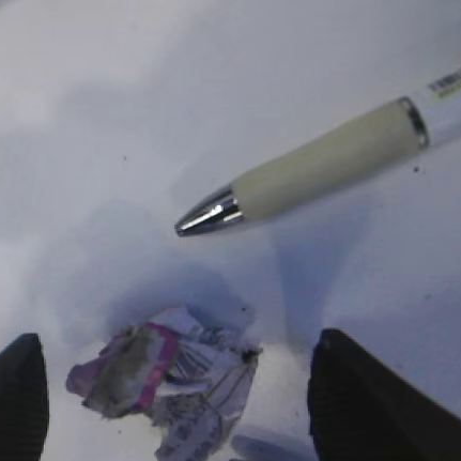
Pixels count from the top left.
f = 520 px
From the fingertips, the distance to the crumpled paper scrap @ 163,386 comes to 0.012 m.
